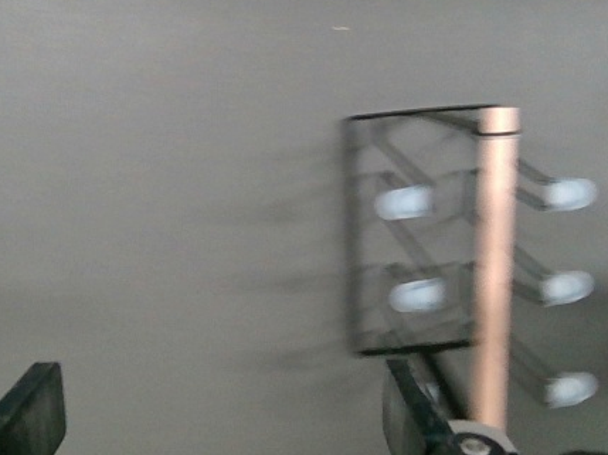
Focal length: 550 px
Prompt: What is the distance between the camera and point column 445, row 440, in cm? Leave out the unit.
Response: 11.5

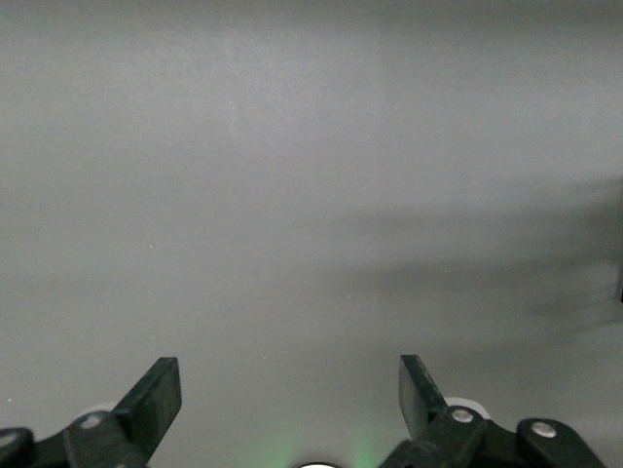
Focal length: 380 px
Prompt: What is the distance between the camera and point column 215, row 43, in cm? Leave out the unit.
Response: 51.3

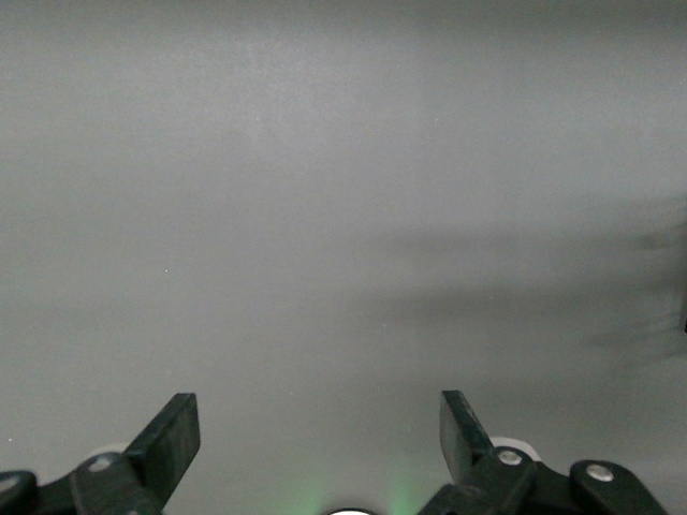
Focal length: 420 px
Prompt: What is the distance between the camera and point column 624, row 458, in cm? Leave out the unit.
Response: 65.3

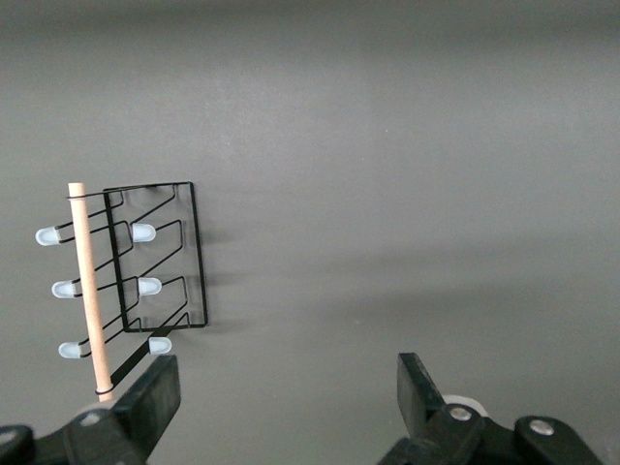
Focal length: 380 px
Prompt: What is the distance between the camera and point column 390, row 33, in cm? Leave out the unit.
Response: 51.7

